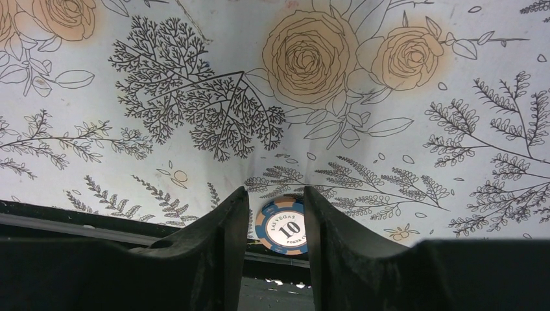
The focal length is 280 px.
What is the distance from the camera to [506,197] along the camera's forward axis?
5.65 inches

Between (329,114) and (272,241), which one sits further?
(272,241)

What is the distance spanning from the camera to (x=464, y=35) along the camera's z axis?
4.36 inches

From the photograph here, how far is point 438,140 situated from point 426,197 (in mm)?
33

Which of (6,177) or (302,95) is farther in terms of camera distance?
(6,177)

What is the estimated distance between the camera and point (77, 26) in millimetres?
121

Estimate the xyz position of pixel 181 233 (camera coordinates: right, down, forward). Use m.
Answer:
(-0.030, 0.023, 0.086)

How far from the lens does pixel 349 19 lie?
111mm

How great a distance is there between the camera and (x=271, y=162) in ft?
0.475

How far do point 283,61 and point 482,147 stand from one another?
0.335 ft

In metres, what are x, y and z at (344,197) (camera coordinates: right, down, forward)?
(0.036, 0.021, 0.152)

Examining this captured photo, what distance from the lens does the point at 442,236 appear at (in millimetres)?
159

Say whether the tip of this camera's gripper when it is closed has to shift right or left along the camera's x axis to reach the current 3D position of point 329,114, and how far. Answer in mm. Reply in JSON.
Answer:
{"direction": "right", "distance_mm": 25}

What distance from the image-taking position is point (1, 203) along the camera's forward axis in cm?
17.5

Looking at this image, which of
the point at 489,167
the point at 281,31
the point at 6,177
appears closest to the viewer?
the point at 281,31

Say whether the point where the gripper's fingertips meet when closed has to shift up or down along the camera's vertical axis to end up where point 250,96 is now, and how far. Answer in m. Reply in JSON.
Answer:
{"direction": "up", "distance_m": 0.047}

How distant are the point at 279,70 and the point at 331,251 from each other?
81 mm

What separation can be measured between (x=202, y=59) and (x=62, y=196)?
4.94 inches

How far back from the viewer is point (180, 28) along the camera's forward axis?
0.387ft

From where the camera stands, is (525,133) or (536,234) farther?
(536,234)

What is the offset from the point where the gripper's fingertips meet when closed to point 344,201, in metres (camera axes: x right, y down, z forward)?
(0.037, 0.005, 0.004)

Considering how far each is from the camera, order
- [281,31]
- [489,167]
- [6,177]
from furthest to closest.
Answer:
[6,177]
[489,167]
[281,31]

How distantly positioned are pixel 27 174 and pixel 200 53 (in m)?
0.131

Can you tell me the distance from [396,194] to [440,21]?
0.271ft

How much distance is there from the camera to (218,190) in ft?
0.513

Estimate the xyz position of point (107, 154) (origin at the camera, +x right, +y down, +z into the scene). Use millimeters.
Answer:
(-92, -2, 151)

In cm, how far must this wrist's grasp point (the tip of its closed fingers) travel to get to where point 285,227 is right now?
2.5
